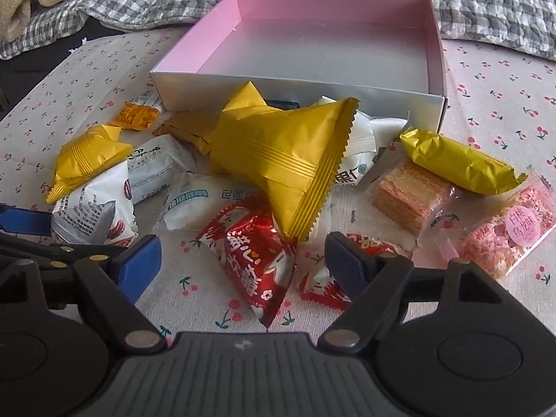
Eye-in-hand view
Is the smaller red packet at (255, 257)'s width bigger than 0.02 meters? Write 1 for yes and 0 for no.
1
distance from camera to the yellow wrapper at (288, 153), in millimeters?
158 millimeters
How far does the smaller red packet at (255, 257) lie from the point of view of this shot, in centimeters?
16.7 centimeters
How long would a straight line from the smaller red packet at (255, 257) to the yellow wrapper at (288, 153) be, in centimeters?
5.5 centimeters
